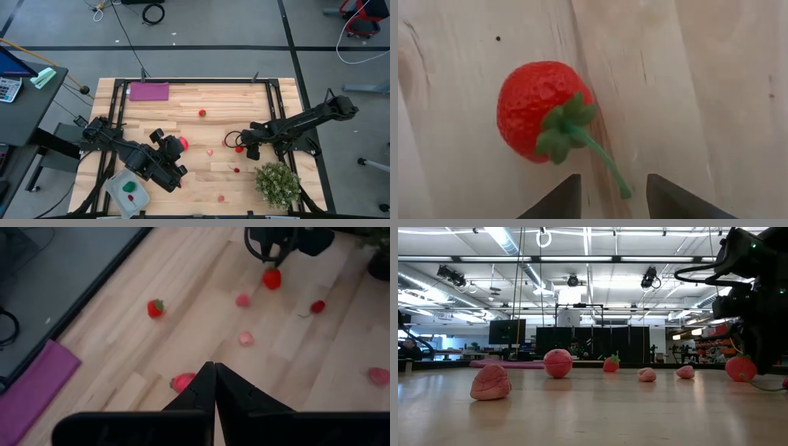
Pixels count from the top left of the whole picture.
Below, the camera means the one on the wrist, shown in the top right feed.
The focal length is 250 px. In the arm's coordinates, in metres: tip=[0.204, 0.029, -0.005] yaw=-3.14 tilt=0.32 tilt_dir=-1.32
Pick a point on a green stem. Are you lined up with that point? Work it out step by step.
Green stem: at (604, 156)
Spot straight below the gripper: (618, 176)
Offset right in the picture: about -0.007 m
Offset up in the picture: about 0.010 m
Picture right, in the arm's axes = (cos(yaw), sin(yaw)) = (cos(-3.14), sin(-3.14)) = (-1.000, -0.002)
Picture up, in the arm's axes = (-sin(yaw), cos(yaw)) = (0.002, -1.000)
Move = offset right * picture right + offset up * picture up = -0.007 * (-1.000, -0.002) + 0.010 * (0.002, -1.000) = (0.007, -0.010) m
New position = tip + move = (0.204, 0.029) + (0.007, -0.010) = (0.211, 0.019) m
Length of the move = sqrt(0.007^2 + (-0.010)^2) = 0.012 m
Lined up (within 0.02 m)? 0.012 < 0.02, so yes
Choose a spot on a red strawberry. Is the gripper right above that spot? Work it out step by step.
Red strawberry: at (543, 111)
Spot straight below the gripper: (618, 176)
Offset right in the picture: about -0.027 m
Offset up in the picture: about 0.029 m
Picture right, in the arm's axes = (cos(yaw), sin(yaw)) = (cos(-3.14), sin(-3.14)) = (-1.000, -0.002)
Picture up, in the arm's axes = (-sin(yaw), cos(yaw)) = (0.002, -1.000)
Move = offset right * picture right + offset up * picture up = -0.027 * (-1.000, -0.002) + 0.029 * (0.002, -1.000) = (0.027, -0.029) m
New position = tip + move = (0.204, 0.029) + (0.027, -0.029) = (0.231, 0.000) m
Length of the move = sqrt(0.027^2 + (-0.029)^2) = 0.040 m
Lined up (within 0.02 m)? 0.040 >= 0.02, so no
